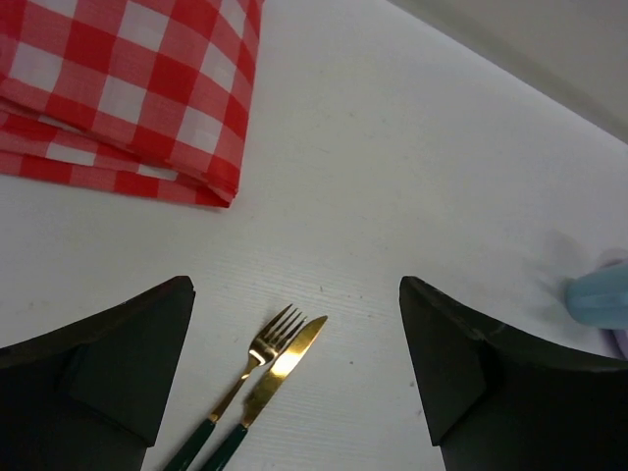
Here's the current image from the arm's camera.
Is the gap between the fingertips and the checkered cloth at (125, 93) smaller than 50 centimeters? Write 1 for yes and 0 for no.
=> 1
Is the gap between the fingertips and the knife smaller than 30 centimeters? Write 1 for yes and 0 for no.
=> 1
